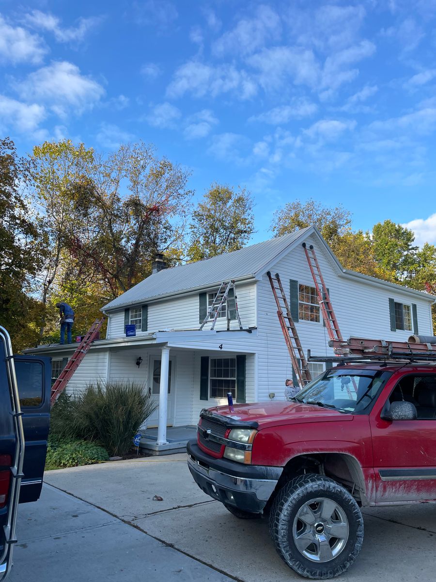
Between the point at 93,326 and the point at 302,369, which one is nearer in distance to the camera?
the point at 302,369

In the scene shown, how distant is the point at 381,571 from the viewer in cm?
393

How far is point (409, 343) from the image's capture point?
5.03m

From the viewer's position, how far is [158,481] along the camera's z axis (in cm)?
743

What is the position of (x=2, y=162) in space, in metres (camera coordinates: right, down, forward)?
(-7.25, -4.30, 15.04)

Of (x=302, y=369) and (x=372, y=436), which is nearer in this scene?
(x=372, y=436)

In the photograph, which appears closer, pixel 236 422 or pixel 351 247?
pixel 236 422

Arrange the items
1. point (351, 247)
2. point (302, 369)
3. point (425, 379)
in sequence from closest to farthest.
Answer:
point (425, 379) < point (302, 369) < point (351, 247)

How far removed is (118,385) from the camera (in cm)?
1093

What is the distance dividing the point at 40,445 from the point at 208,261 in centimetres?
1473

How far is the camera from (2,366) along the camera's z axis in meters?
2.91

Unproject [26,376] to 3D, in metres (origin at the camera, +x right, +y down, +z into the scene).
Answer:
(-2.15, 0.95, 5.02)

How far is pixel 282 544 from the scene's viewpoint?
12.1 ft

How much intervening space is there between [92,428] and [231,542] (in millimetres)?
6574

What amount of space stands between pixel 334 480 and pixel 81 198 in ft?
83.2

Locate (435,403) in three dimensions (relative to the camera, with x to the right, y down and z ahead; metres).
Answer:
(2.31, 1.19, 4.76)

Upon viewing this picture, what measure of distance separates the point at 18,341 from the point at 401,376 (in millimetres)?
19461

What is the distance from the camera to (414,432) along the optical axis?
14.2 feet

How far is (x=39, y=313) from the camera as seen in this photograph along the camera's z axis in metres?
17.2

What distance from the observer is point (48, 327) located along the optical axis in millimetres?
28266

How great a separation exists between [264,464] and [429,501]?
5.99ft

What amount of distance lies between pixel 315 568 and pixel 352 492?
2.62ft

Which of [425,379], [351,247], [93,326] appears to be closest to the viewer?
[425,379]
